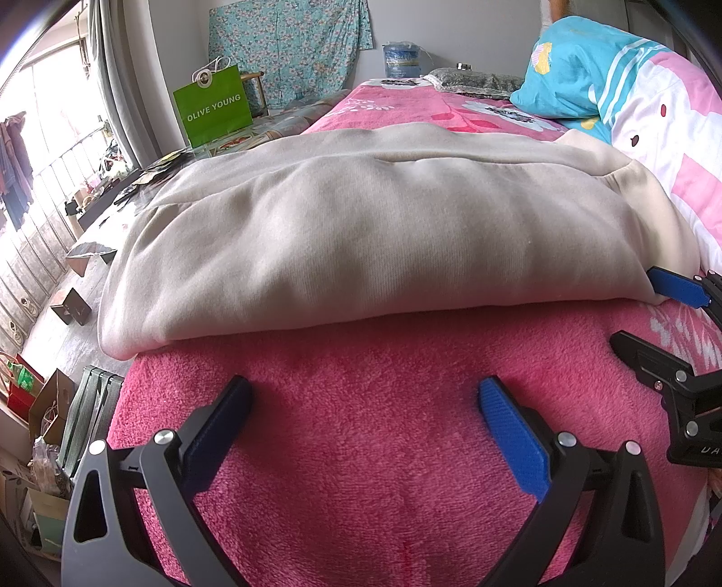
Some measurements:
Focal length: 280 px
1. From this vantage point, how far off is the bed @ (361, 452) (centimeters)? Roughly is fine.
11 centimetres.
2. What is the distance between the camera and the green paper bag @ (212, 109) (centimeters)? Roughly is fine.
110 centimetres.
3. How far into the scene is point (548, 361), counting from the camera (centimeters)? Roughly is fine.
14 centimetres.
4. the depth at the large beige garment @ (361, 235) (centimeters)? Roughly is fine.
13 centimetres.
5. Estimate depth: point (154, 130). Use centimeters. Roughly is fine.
300 centimetres.
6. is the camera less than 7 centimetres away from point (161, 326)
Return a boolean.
False
